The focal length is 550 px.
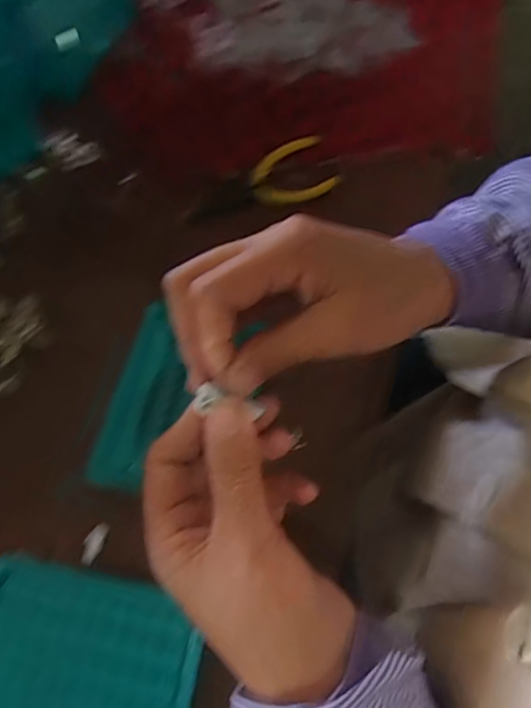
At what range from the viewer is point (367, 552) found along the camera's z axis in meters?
0.403

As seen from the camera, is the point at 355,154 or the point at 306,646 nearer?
the point at 306,646

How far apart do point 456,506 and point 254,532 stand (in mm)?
167

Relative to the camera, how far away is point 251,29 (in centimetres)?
50.2

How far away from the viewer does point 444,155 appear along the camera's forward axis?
1.506 ft

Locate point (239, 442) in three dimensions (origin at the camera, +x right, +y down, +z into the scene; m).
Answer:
(-0.011, 0.038, 0.237)

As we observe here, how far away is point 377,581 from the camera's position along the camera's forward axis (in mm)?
376

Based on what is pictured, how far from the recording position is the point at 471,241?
271 millimetres

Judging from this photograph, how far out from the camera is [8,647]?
0.317 m

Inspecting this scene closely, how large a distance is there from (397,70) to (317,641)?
1.487ft

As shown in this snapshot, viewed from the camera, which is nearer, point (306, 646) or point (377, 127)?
point (306, 646)

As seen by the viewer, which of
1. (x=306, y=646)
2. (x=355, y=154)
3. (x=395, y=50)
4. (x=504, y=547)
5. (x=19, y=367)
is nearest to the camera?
(x=306, y=646)

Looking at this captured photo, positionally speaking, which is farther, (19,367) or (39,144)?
(39,144)

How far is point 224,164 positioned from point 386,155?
0.437ft

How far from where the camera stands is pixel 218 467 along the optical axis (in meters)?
0.235

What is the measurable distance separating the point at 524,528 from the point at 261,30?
46.5 cm

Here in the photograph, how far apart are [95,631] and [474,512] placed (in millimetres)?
230

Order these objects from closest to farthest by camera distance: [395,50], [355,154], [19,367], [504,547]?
[504,547] → [19,367] → [355,154] → [395,50]

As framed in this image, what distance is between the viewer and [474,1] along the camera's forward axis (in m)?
0.515

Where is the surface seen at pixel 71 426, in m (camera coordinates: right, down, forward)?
(-0.139, 0.052, 0.392)

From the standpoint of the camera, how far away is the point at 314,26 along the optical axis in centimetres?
50.0

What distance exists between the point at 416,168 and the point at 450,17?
0.602ft

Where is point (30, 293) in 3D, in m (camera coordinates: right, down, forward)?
(-0.170, -0.044, 0.396)
